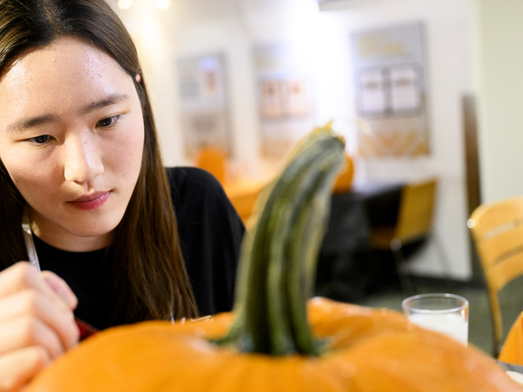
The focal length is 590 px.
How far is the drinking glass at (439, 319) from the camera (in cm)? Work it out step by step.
Edge pixels: (402, 302), (468, 329)
Physical span ≈ 11.4 cm
Span in the image = √((468 - 402)² + (329 - 302)²) = 71 px
Distance from the camera = focal length · physical span / span in the image = 590 · 11.4 / 71 = 94.7 cm
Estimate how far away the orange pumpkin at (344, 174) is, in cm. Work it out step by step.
Edge pixels: (349, 155), (334, 193)
Physical span ≈ 30.9 cm
Span in the image = √((349 - 334)² + (193 - 155)²) = 41 px
Distance from the camera = focal length · physical span / span in the image = 590 · 30.9 / 41 = 444.7 cm
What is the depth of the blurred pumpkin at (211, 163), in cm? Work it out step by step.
Edge pixels: (220, 149), (220, 183)
Physical span ≈ 27.9 cm
Span in the image = 183 - 149 = 34 px
Distance from the camera = focal length · physical span / span in the image = 590 · 27.9 / 34 = 484.1 cm
